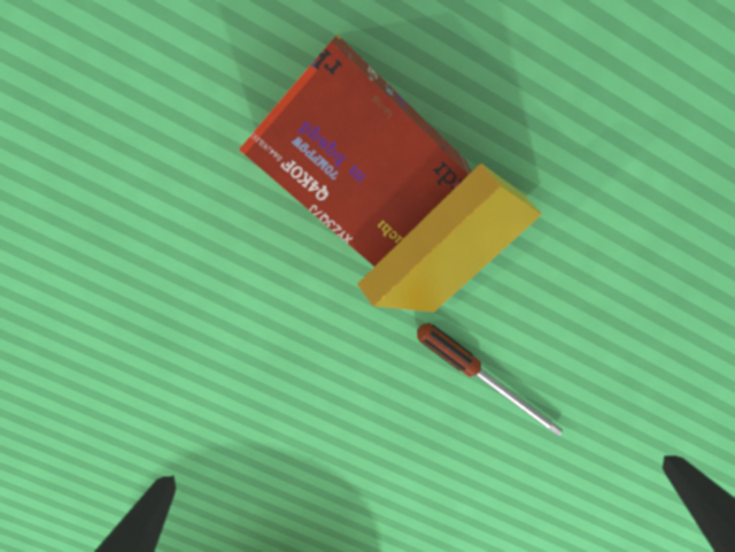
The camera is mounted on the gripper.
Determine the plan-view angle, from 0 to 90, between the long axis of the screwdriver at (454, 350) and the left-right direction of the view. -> 39°
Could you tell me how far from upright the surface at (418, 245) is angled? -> 50°
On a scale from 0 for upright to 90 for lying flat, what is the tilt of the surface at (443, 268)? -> 40°
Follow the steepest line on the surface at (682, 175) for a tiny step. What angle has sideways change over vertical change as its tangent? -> 90°
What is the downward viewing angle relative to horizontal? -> 66°
